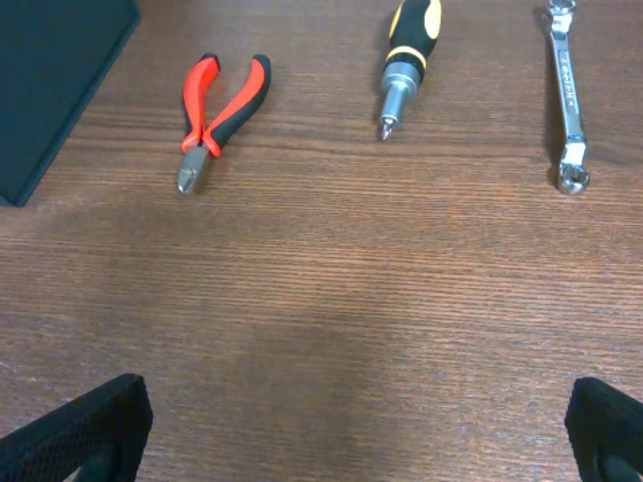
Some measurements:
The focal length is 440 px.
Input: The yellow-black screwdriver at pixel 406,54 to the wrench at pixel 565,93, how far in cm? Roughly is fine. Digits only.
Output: 10
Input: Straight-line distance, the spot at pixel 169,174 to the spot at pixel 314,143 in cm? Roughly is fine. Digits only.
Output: 8
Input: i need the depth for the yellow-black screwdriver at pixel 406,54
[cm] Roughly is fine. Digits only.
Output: 25
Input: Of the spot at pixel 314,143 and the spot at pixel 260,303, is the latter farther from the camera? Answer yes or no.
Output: no
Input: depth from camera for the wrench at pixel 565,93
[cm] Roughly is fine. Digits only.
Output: 25
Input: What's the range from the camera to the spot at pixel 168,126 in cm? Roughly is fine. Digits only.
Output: 28
